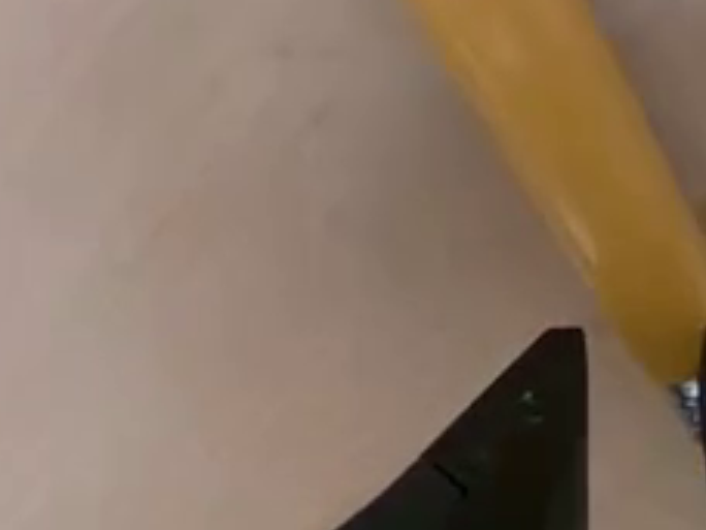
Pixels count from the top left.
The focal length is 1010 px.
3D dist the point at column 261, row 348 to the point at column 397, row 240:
0.021 meters
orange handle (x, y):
column 645, row 302
